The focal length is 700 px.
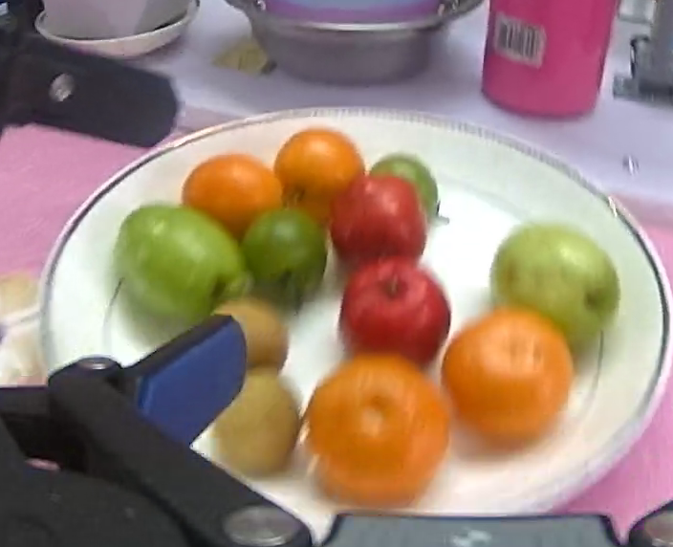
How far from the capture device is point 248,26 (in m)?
0.441

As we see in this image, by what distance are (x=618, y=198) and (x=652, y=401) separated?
14.2 centimetres

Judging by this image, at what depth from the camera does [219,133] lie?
0.977ft

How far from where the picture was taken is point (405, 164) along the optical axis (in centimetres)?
27.2

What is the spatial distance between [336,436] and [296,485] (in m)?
0.025

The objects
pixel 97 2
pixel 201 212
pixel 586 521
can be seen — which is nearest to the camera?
pixel 586 521

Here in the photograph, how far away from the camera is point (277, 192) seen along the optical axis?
0.264 meters

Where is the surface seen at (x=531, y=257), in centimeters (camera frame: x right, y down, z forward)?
(6.1, -0.4, 21.7)

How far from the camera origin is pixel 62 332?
21.0 centimetres

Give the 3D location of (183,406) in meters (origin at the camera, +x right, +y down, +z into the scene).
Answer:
(-0.024, 0.021, 0.108)

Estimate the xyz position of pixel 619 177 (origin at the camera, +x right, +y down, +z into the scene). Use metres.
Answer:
(0.129, -0.042, 0.304)

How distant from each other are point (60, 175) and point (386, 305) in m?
0.200

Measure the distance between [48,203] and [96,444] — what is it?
264 mm

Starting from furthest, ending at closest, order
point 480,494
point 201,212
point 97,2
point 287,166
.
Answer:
point 97,2, point 287,166, point 201,212, point 480,494

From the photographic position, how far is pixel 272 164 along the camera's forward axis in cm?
30.1

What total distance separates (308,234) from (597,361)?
4.10 inches

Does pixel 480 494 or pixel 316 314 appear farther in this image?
pixel 316 314

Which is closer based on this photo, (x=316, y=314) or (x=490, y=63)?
(x=316, y=314)

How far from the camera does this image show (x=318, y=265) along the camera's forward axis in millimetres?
243

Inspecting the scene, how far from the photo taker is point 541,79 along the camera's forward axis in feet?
1.080

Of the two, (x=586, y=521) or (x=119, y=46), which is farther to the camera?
(x=119, y=46)

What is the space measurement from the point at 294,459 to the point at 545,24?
233 mm

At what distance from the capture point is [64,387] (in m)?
0.087
